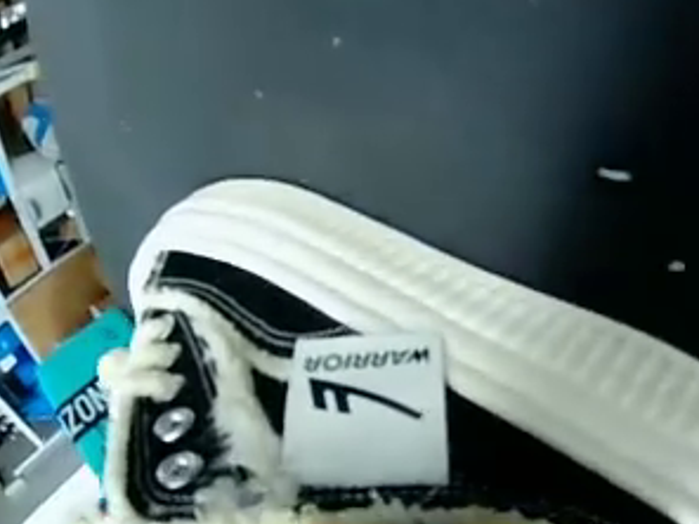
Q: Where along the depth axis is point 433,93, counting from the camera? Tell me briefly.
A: In camera coordinates, point 433,93 has a depth of 109 millimeters.
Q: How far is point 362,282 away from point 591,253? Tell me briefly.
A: As the crow flies, point 362,282 to point 591,253 is 58 millimeters.
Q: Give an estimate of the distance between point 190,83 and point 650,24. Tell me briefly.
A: Point 650,24 lies at a distance from point 190,83 of about 166 millimeters.
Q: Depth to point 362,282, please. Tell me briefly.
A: The camera sees point 362,282 at a depth of 129 millimeters.
